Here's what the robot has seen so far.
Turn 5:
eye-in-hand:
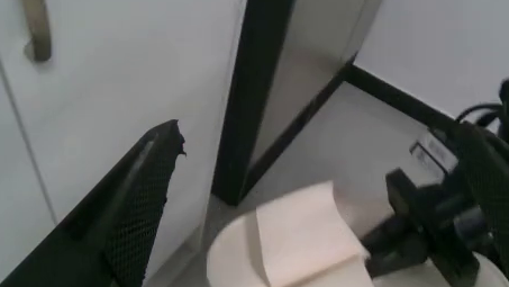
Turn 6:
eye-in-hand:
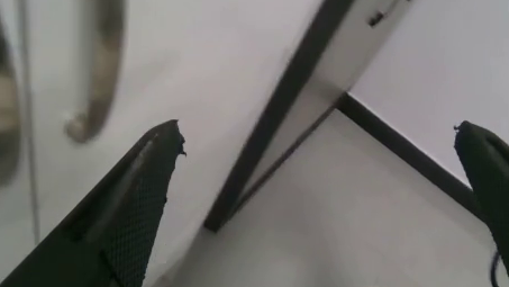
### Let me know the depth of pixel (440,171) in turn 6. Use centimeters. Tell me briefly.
Pixel (440,171) in turn 6 sits about 108.4 centimeters away.

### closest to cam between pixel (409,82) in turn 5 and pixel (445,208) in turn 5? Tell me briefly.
Pixel (445,208) in turn 5 is nearer.

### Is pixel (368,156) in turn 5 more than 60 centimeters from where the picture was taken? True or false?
true

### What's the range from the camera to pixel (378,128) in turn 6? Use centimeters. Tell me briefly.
Pixel (378,128) in turn 6 sits about 111.3 centimeters away.

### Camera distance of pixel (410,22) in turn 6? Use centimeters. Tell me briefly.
90.4 centimeters from the camera.

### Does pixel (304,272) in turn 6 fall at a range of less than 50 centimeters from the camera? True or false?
false

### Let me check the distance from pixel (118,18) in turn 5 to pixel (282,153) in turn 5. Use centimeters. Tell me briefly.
Roughly 78.2 centimeters.

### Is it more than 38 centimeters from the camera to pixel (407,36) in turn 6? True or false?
true

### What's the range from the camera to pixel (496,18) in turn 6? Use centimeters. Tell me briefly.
About 80.5 centimeters.

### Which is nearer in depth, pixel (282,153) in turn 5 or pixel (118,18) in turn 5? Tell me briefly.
Pixel (118,18) in turn 5, I think.

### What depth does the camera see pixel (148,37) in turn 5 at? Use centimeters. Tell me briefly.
It's about 21.4 centimeters away.

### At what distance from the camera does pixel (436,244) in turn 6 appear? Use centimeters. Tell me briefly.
Pixel (436,244) in turn 6 sits about 103.4 centimeters away.

